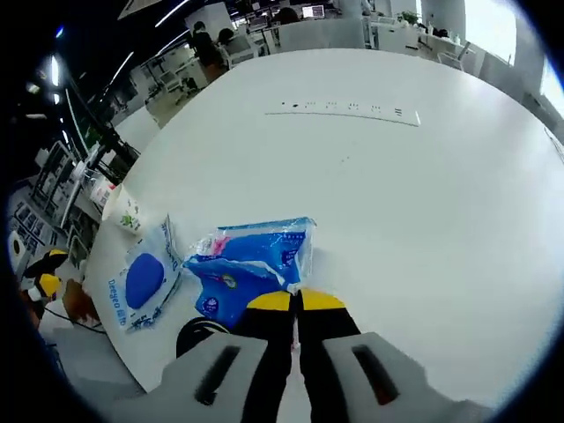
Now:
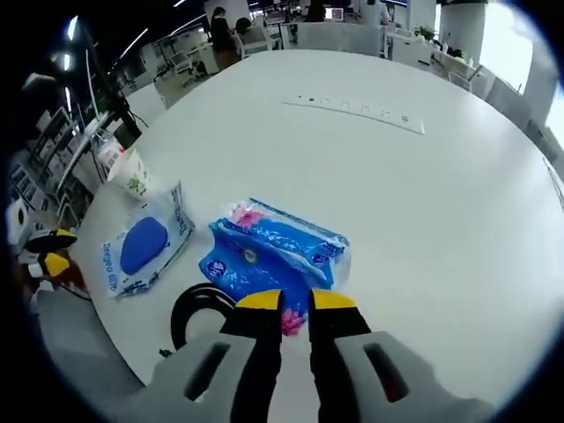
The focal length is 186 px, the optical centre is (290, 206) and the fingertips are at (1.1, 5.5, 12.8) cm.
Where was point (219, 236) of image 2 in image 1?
[199, 273]
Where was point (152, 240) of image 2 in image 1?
[150, 275]
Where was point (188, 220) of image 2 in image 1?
[177, 257]
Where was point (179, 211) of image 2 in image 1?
[169, 246]
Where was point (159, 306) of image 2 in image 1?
[165, 337]
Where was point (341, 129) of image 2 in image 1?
[328, 135]
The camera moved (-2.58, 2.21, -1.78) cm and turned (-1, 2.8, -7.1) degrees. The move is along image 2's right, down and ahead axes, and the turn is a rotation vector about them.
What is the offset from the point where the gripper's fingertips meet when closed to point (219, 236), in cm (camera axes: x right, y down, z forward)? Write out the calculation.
Same point in image 1: (199, 273)
Lens distortion: too large to triangulate
Depth ≈ 17.5 cm
Right of the camera ≈ -7.1 cm
Down from the camera ≈ 3.0 cm
From the fingertips = (right, down, depth) − fingertips = (-7.1, 3.0, 17.5) − (1.1, 5.5, 12.8) = (-8.2, -2.5, 4.7) cm
Between the fingers? no
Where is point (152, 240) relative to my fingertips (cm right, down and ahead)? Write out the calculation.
Same point in image 1: (150, 275)
Lens distortion: too large to triangulate
Depth ≈ 20.4 cm
Right of the camera ≈ -19.4 cm
Down from the camera ≈ 4.7 cm
From the fingertips = (right, down, depth) − fingertips = (-19.4, 4.7, 20.4) − (1.1, 5.5, 12.8) = (-20.5, -0.8, 7.6) cm
Between the fingers? no
